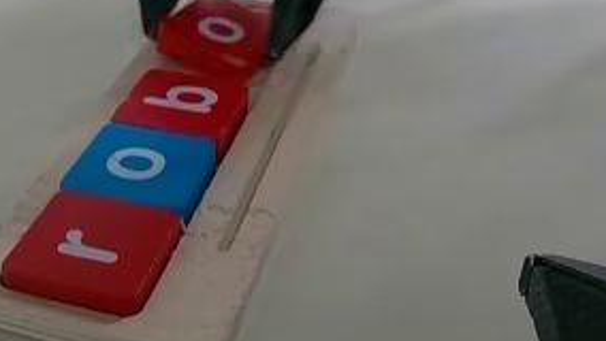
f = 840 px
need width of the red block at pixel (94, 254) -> Maybe 3.4 centimetres.
